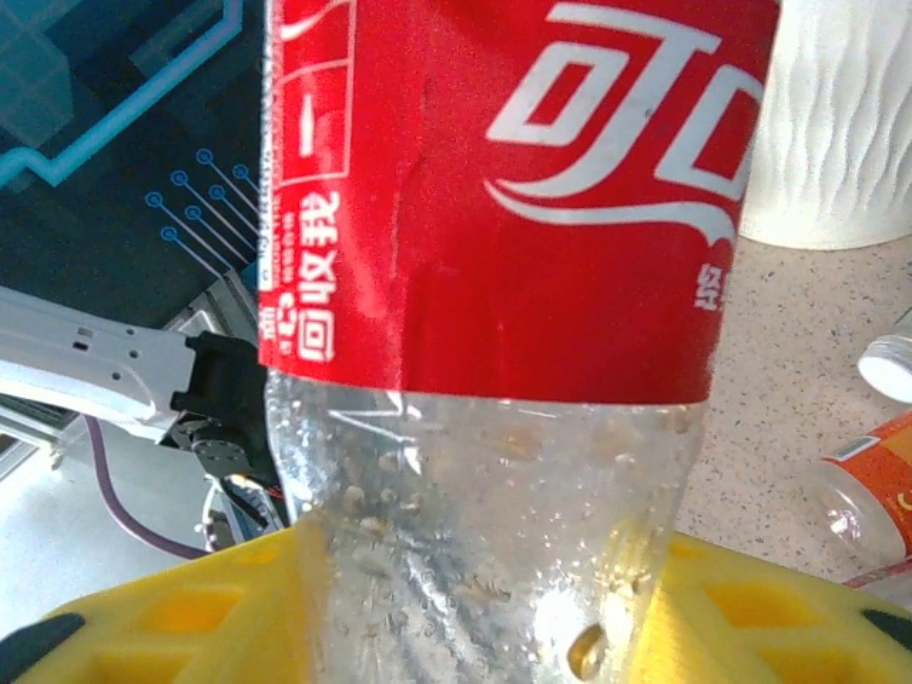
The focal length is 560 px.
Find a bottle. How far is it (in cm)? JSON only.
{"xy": [486, 342], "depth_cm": 6.0}
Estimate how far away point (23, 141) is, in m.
0.518
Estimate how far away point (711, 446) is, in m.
0.370
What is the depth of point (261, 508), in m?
0.497
